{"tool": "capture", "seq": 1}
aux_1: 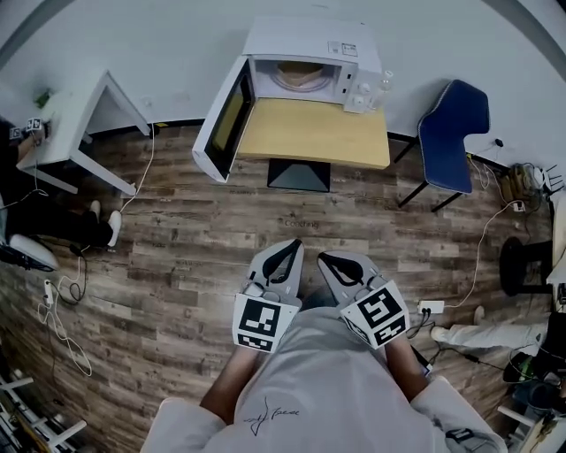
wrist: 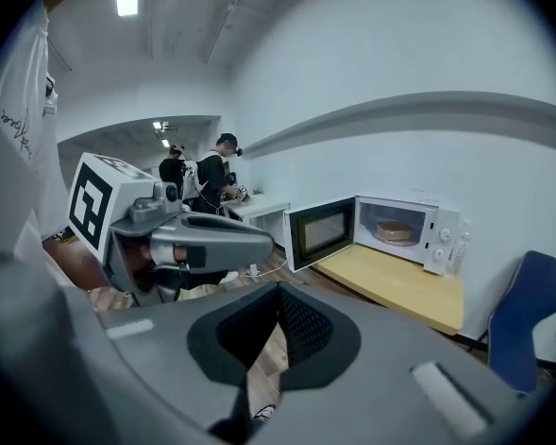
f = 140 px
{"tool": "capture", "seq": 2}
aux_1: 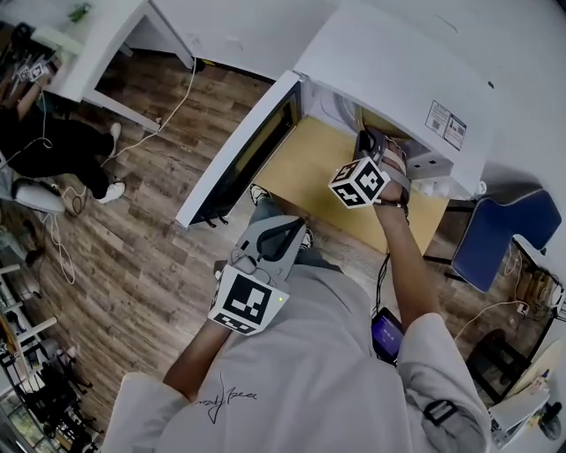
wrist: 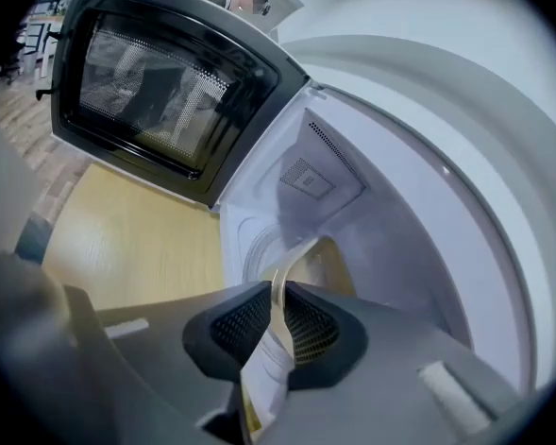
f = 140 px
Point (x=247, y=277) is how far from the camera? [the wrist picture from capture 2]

Roughly 7.3 in from the viewpoint.

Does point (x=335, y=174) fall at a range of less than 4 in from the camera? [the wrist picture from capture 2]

no

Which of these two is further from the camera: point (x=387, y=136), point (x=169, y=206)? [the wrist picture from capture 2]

Farther: point (x=169, y=206)

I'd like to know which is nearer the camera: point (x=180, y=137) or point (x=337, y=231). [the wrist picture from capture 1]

That would be point (x=337, y=231).

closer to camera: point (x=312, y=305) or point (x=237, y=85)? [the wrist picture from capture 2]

I'd say point (x=312, y=305).

